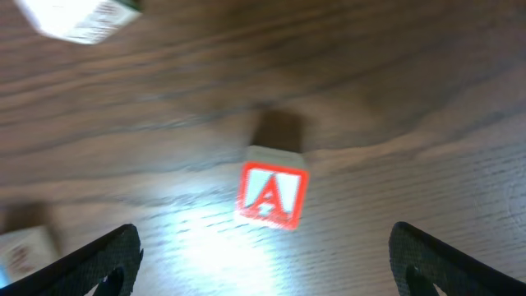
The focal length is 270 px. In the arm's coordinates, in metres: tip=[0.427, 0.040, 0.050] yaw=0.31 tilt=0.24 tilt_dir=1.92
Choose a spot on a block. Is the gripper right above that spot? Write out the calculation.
Block: pixel (274, 173)
Spot straight below the gripper: (261, 209)
Gap right in the image: about 0.006 m
Gap up in the image: about 0.018 m
Image right, in the arm's axes = (cos(yaw), sin(yaw)) = (cos(0.31), sin(0.31)) = (0.952, 0.305)
Image up, in the arm's axes = (-sin(yaw), cos(yaw)) = (-0.305, 0.952)
Move = gap right * image right + gap up * image up = 0.006 * (0.952, 0.305) + 0.018 * (-0.305, 0.952) = (0.000, 0.019) m
Target = tip + move = (0.427, 0.040) + (0.000, 0.019) = (0.427, 0.059) m
Distance to move = sqrt(0.000^2 + 0.019^2) = 0.019 m
Lined up (within 0.02 m)? 0.019 < 0.02, so yes
